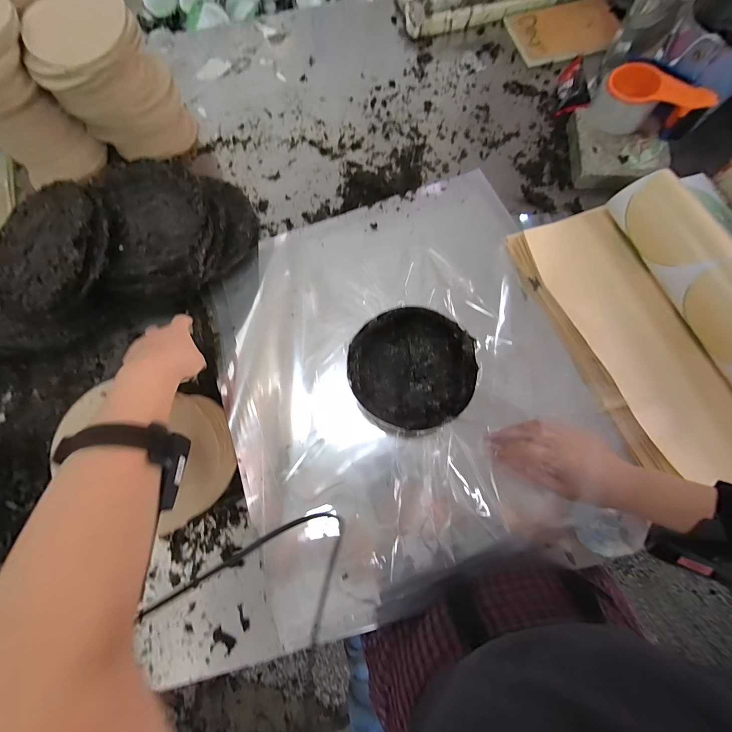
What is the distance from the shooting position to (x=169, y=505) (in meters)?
0.289

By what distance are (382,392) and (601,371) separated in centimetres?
30.4

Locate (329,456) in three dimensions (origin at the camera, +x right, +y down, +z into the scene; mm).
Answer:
(-54, 135, 474)

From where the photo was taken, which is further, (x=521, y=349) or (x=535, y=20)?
(x=535, y=20)

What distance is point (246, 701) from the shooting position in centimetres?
98.2

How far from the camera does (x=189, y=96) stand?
2.146ft

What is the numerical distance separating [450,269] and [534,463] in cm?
31.1

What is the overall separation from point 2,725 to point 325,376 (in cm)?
38.3

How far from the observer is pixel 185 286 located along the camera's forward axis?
1.577ft

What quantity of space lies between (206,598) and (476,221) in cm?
68.8

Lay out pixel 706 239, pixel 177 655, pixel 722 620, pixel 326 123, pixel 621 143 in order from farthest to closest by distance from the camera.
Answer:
pixel 722 620, pixel 326 123, pixel 621 143, pixel 706 239, pixel 177 655

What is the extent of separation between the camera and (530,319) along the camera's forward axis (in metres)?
0.510

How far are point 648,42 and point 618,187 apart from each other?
0.217 m

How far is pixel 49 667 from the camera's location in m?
0.151

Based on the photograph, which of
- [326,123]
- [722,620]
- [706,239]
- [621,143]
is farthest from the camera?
[722,620]

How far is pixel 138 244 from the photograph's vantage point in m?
0.460

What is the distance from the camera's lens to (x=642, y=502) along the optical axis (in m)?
0.331

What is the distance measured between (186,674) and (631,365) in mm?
725

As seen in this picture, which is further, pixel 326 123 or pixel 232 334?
pixel 326 123

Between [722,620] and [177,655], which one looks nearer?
[177,655]

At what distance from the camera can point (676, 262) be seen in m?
0.473

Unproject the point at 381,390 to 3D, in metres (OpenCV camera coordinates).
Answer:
(0.022, 0.035, 0.454)

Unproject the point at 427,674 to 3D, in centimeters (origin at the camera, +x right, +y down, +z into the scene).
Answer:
(6.7, 33.8, 35.0)
